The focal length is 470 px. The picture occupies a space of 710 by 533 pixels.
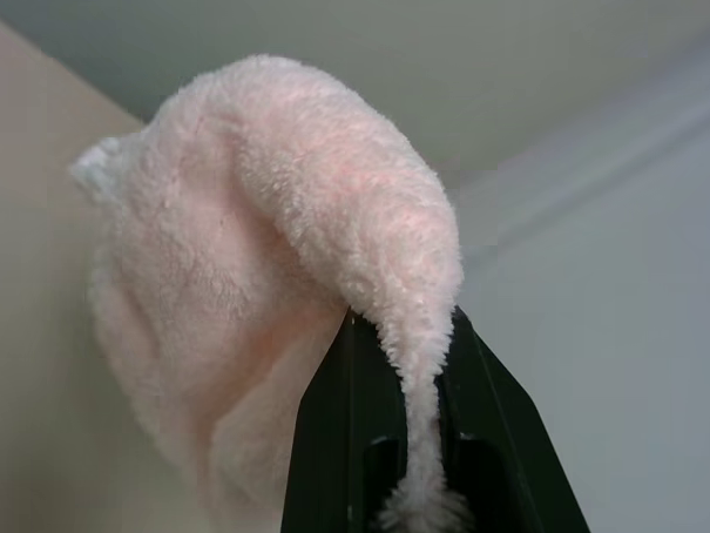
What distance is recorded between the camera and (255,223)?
0.333 feet

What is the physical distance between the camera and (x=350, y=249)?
7.8 cm

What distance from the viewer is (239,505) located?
9.8 centimetres

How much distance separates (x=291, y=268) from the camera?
9.8cm

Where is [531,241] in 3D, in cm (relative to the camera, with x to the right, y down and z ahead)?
(32.2, -4.6, 85.1)

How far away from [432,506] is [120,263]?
0.329 feet

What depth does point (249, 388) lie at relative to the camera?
101 mm

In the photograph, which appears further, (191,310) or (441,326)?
(191,310)

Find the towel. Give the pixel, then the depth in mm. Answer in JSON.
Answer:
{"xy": [313, 264], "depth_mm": 87}

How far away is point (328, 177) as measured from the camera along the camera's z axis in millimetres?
86

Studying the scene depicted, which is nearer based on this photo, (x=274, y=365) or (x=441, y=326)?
(x=441, y=326)

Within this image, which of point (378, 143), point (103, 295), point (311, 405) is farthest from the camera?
point (103, 295)

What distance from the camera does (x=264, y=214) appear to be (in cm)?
9.8

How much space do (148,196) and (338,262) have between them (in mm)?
59

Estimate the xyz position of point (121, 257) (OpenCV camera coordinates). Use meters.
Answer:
(-0.061, -0.002, 0.120)

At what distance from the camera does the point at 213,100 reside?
0.103 metres

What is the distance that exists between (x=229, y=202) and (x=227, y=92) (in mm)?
24
